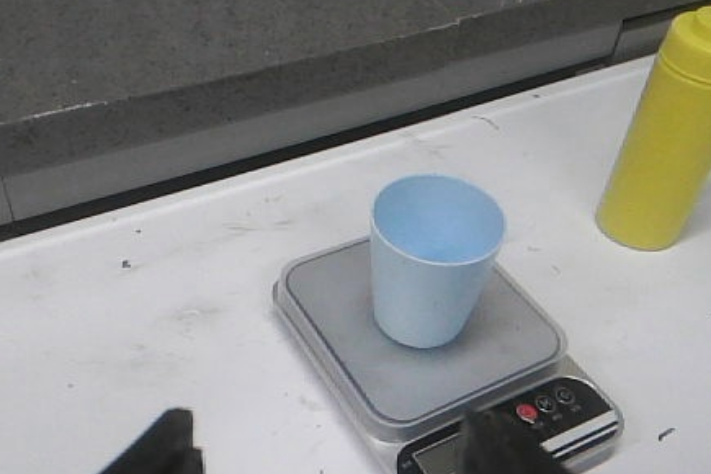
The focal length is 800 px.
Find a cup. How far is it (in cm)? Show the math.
Location: (435, 237)
Edges: (438, 175), (438, 345)
Apparent size = 345 - 175 = 170 px
Actual size ~ 9.8 cm
Depth = focal length * actual size / apparent size = 800 * 9.8 / 170 = 46.1 cm
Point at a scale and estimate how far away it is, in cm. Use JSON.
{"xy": [402, 394], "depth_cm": 45.4}
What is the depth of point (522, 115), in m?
0.726
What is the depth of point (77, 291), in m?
0.544
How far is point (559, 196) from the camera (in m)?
0.643
